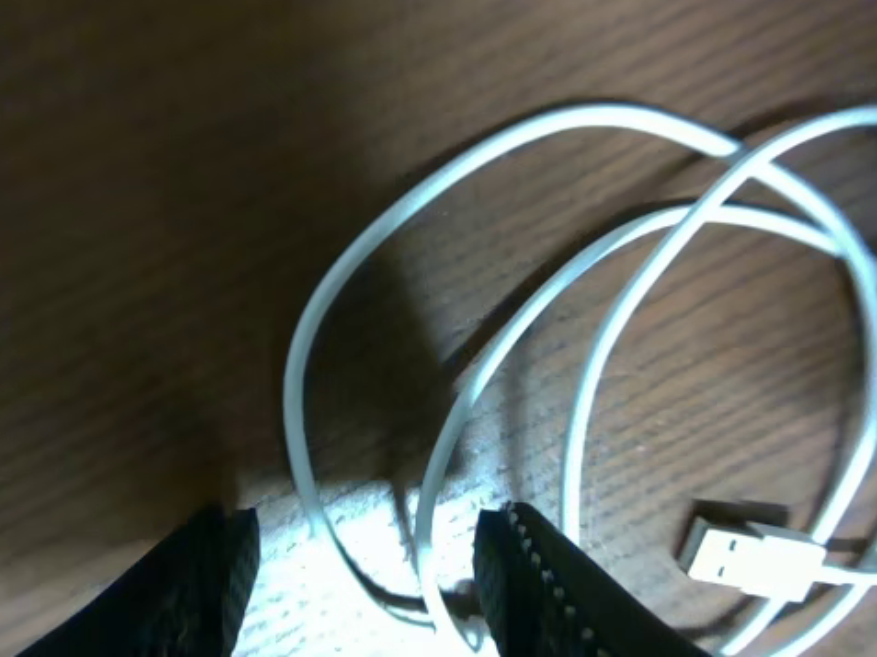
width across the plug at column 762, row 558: 1.5 cm
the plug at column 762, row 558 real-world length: 2.8 cm
